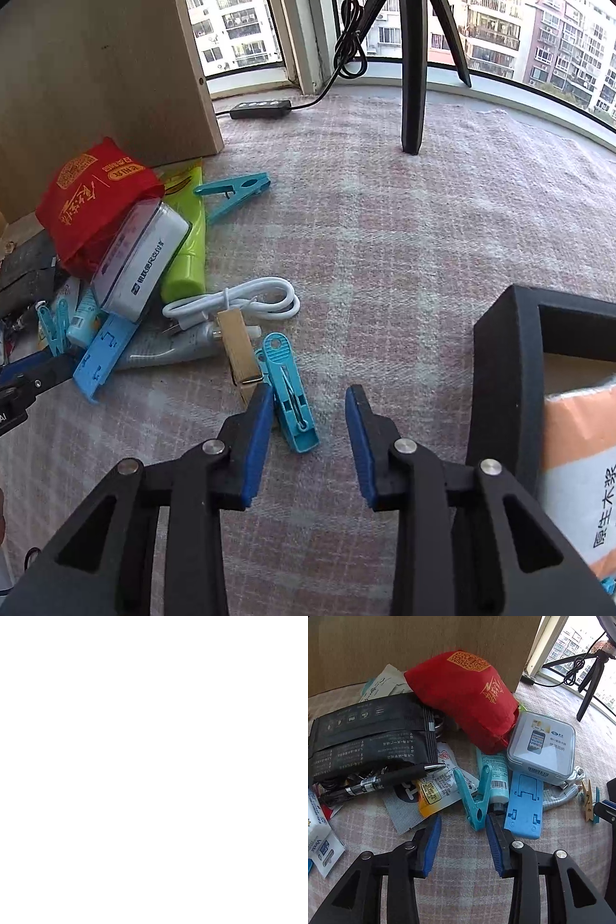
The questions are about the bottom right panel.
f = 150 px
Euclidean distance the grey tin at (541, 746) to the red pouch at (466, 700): 3 inches
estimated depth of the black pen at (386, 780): 4 inches
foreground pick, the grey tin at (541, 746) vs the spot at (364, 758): the spot at (364, 758)
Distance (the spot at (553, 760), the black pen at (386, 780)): 6 inches
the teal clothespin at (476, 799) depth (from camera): 5 inches
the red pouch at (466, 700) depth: 4 inches
